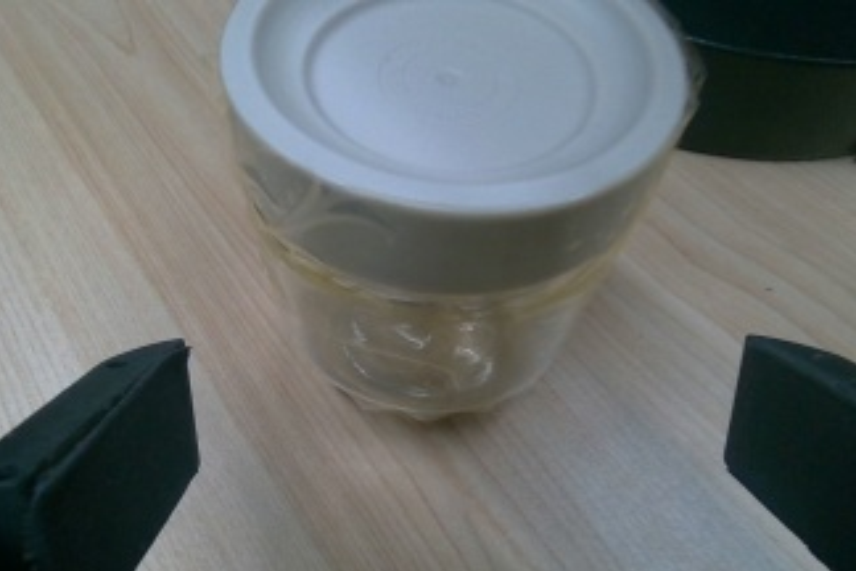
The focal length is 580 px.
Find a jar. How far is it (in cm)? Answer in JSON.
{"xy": [447, 215], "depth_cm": 7.9}
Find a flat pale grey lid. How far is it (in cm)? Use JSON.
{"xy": [455, 99], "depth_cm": 9.8}
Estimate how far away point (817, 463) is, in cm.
7.3
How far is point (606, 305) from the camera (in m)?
0.177
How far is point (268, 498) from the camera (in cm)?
14.4
